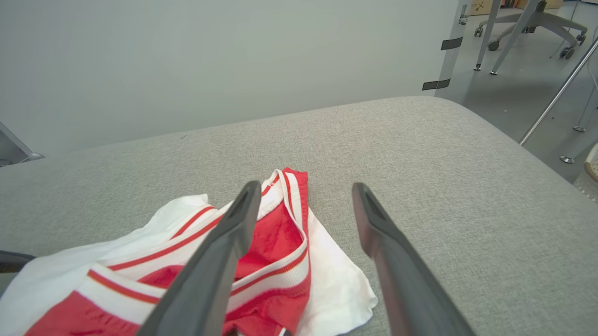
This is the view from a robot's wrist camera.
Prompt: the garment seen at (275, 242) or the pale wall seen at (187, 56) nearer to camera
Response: That would be the garment.

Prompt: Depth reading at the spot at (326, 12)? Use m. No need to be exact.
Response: It's about 0.46 m away.

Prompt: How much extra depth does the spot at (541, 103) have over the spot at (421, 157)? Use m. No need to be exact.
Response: 0.85 m, approximately.

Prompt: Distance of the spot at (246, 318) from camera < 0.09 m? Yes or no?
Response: no

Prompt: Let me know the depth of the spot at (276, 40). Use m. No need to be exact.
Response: Roughly 0.49 m.

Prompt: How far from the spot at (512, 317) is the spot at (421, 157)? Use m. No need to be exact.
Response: 0.17 m or so.

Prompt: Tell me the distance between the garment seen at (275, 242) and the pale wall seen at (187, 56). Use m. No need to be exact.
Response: Close to 0.51 m.

